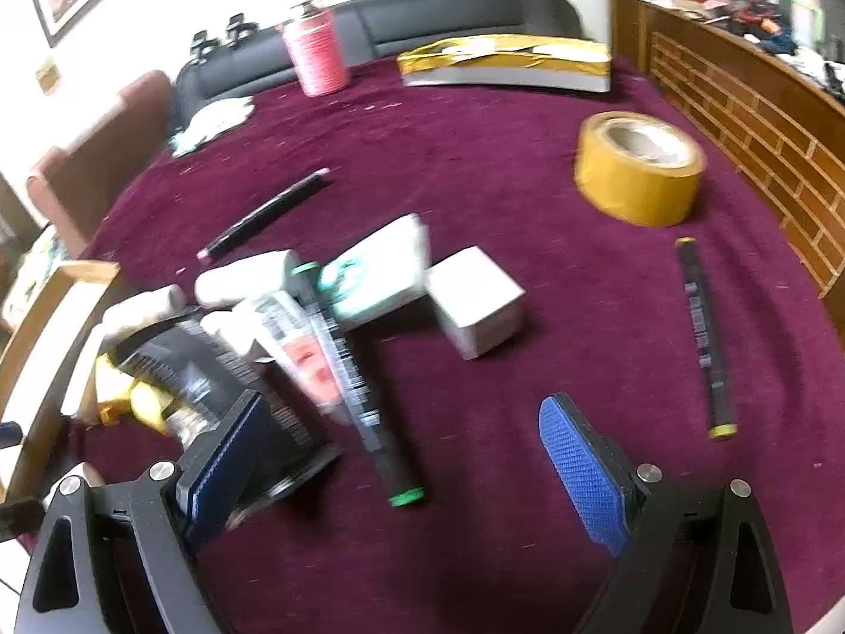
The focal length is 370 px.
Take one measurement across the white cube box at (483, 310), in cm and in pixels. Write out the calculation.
Physical size: about 5.7 cm
Endpoints: (451, 255), (502, 343)
Size in the image = sqrt((502 - 451)^2 + (343 - 255)^2) = 102 px
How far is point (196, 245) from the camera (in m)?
0.341
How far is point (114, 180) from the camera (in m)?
1.143
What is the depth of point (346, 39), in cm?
120.4
